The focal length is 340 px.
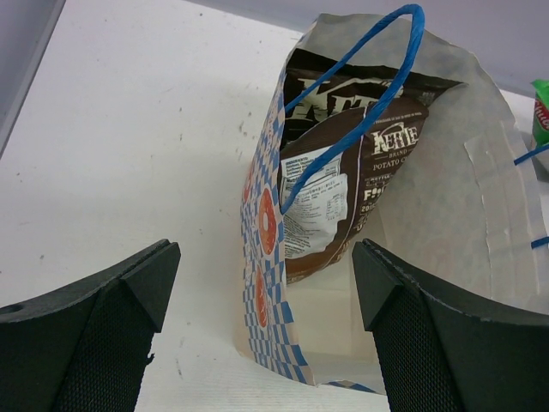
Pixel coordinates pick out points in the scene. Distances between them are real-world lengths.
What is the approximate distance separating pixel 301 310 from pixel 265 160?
0.281 meters

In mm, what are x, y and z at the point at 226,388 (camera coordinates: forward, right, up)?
(403, -66, -218)

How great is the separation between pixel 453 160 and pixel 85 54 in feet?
1.730

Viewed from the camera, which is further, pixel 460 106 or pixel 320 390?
pixel 320 390

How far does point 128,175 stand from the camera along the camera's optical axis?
45.6 centimetres

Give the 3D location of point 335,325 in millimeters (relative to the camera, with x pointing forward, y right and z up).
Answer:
(462, 77, -162)

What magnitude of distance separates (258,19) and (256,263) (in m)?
0.516

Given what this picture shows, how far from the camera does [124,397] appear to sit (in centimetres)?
10.2

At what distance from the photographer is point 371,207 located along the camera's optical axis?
327 mm

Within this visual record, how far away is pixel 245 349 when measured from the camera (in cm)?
42.2

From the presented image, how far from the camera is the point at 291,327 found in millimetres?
175

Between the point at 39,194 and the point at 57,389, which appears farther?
the point at 39,194

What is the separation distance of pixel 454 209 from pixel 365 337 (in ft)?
0.762

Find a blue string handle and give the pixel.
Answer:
(398, 82)

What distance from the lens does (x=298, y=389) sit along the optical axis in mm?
423

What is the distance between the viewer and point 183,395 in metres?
0.389

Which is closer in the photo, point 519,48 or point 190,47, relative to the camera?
point 190,47

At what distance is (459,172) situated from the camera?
0.322 metres
